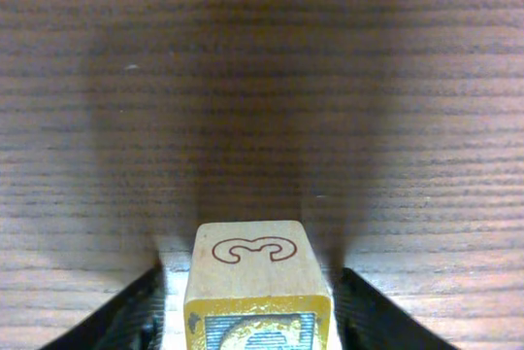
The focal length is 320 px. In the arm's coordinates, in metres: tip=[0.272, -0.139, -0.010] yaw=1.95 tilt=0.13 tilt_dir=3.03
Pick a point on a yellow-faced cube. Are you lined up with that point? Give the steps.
Yellow-faced cube: pixel (257, 306)
Spot straight below the gripper: (242, 283)
Error right in the picture: about 0.002 m
Error up in the picture: about 0.018 m (as if seen from straight overhead; perspective puts the point's pixel below the landing spot)
Picture right, in the arm's axes = (cos(yaw), sin(yaw)) = (cos(1.95), sin(1.95)) = (-0.370, 0.929)
Picture up, in the arm's axes = (-sin(yaw), cos(yaw)) = (-0.929, -0.370)
Move = error right * picture right + error up * picture up = 0.002 * (-0.370, 0.929) + 0.018 * (-0.929, -0.370) = (-0.017, -0.005) m
Goal = tip + move = (0.272, -0.139) + (-0.017, -0.005) = (0.255, -0.144) m
Length of the move = sqrt((-0.017)^2 + (-0.005)^2) = 0.018 m
Lined up (within 0.02 m)? 0.018 < 0.02, so yes
